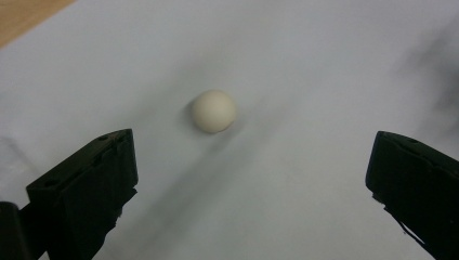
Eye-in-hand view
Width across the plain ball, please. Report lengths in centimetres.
About 3.9 centimeters.

